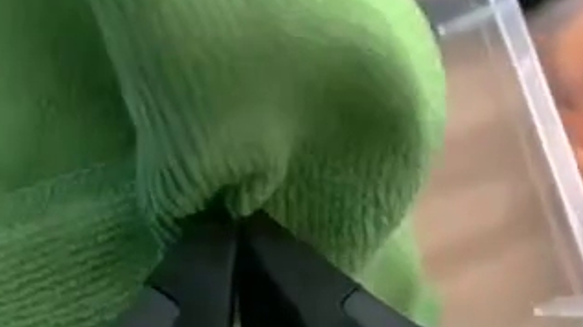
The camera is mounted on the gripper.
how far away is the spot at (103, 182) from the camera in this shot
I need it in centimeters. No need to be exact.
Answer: Roughly 10 cm.
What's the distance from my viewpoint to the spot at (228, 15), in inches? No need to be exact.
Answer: Roughly 4 in.
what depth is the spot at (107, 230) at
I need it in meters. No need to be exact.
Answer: Roughly 0.10 m.
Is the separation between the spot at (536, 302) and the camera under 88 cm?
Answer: Yes.
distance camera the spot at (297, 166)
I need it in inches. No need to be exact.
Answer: Roughly 4 in.
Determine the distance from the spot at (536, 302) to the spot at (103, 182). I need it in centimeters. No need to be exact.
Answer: Roughly 34 cm.
